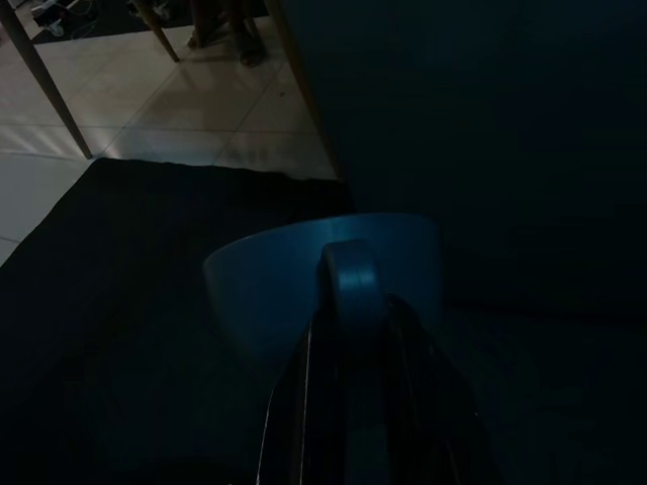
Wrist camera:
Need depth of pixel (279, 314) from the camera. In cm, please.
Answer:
11
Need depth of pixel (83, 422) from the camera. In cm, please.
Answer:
86
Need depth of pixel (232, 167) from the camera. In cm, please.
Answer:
117
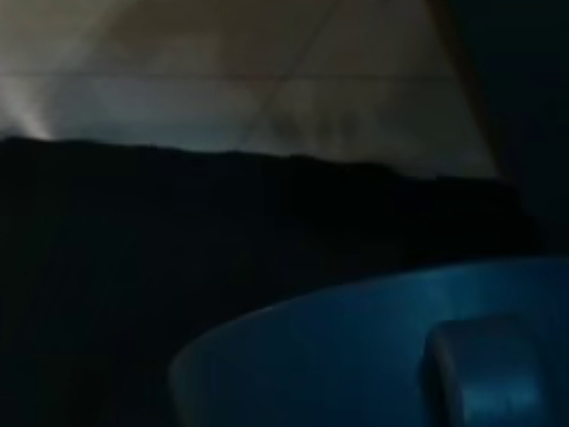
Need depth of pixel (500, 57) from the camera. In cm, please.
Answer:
46
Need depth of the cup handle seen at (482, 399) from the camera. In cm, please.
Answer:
9
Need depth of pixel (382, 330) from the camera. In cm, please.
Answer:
11
